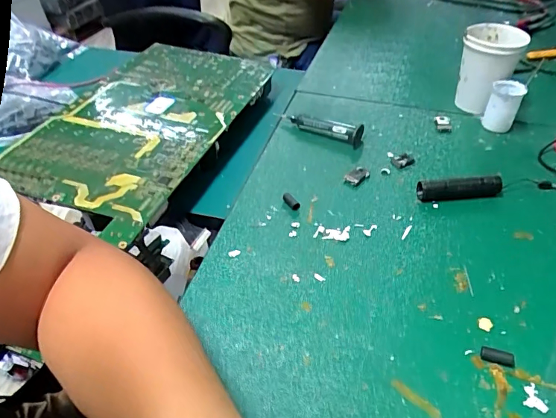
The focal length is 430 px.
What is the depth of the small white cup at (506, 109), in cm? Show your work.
Opposite edges: (512, 80), (494, 132)
Physical span ≈ 6.8 cm
Apparent span = √((512 − 494)² + (132 − 80)²) = 55 px
Depth = focal length × physical span ÷ apparent span = 430 × 6.8 ÷ 55 = 53.2 cm
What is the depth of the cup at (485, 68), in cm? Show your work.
Opposite edges: (504, 23), (465, 112)
Physical span ≈ 12.4 cm
Apparent span = √((504 − 465)² + (112 − 23)²) = 97 px
Depth = focal length × physical span ÷ apparent span = 430 × 12.4 ÷ 97 = 55.0 cm
